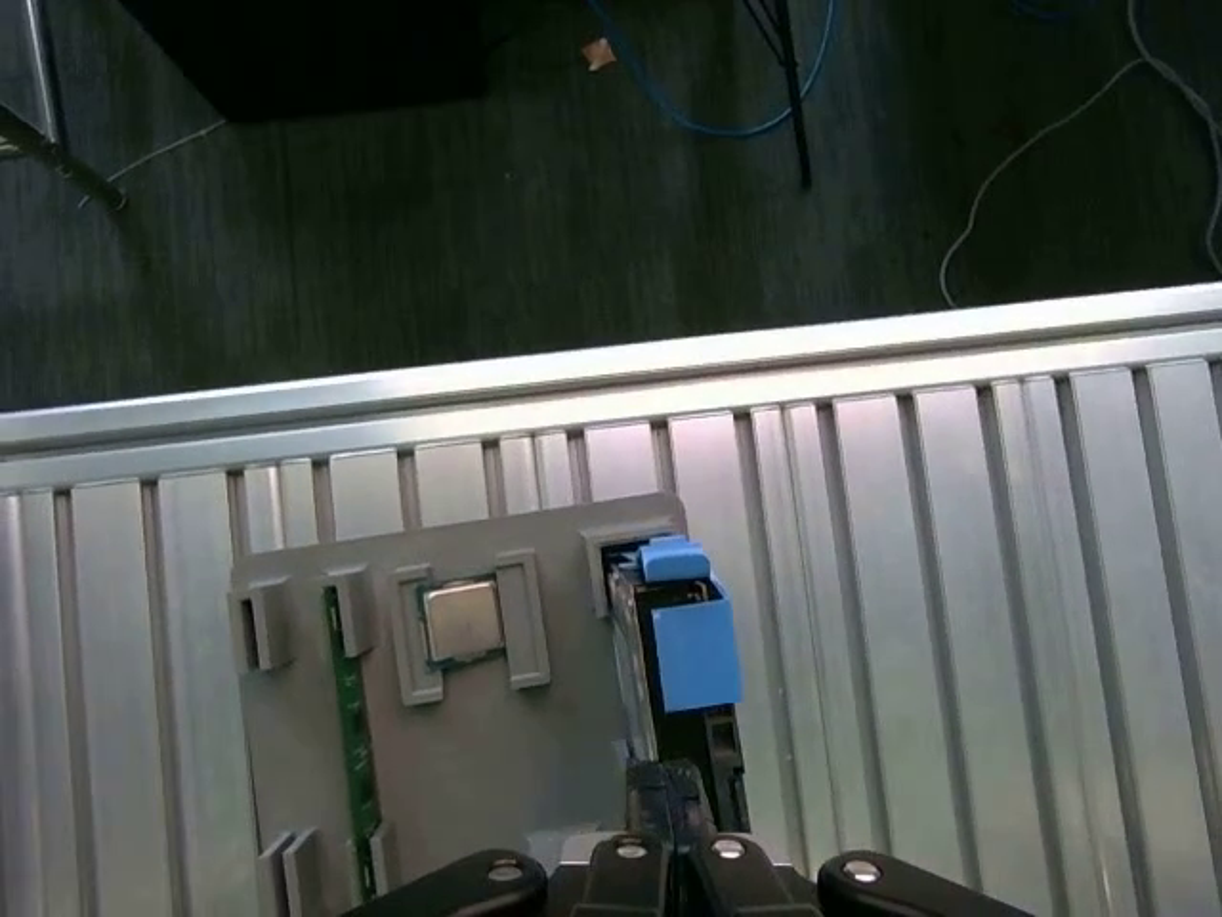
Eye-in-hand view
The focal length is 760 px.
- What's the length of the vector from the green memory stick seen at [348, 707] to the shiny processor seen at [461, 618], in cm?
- 5.8 centimeters
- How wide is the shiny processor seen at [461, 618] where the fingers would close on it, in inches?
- 1.2 inches
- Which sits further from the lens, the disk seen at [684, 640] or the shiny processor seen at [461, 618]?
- the shiny processor
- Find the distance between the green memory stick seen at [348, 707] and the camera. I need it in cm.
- 31.3 centimeters
